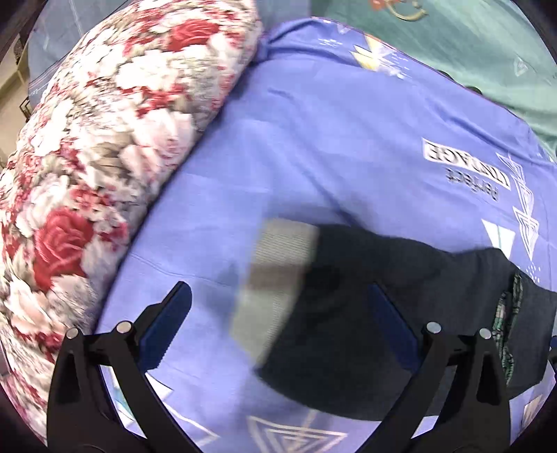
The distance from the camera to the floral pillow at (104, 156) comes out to 14.3cm.
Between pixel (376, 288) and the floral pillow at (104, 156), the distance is 23.7cm.
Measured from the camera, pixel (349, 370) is 12.3cm away.
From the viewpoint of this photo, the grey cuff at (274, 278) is 14.0cm away.
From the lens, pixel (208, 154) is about 25.2cm away.
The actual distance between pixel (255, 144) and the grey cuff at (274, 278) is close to 16.2cm.
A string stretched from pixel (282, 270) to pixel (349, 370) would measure 9.2cm.
